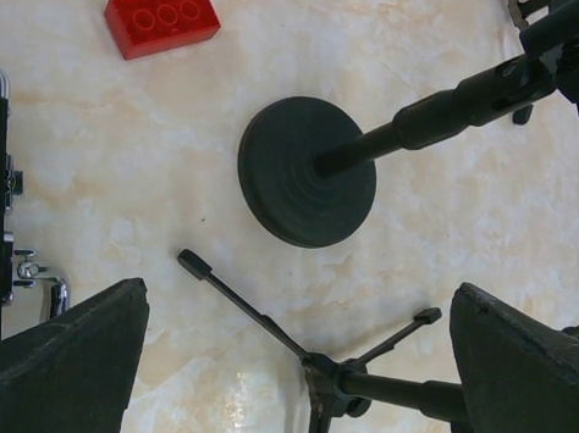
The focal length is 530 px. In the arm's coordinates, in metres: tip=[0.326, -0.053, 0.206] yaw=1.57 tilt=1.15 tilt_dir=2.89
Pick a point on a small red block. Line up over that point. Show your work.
Small red block: at (160, 20)
Where the gripper would land: (133, 321)
Error right in the image ≈ -0.003 m
Error up in the image ≈ 0.182 m
Image right, in the arm's axes = (cos(yaw), sin(yaw)) = (cos(1.57), sin(1.57)) = (0.001, 1.000)
Image up, in the arm's axes = (-sin(yaw), cos(yaw)) = (-1.000, 0.001)
Move = error right · image right + error up · image up = -0.003 · (0.001, 1.000) + 0.182 · (-1.000, 0.001) = (-0.182, -0.003) m
Goal = tip + move = (0.326, -0.053) + (-0.182, -0.003) = (0.144, -0.056) m
Distance to move = √((-0.182)² + (-0.003)²) = 0.182 m
Lined up before the move (within 0.02 m)? 0.182 ≥ 0.02, so no
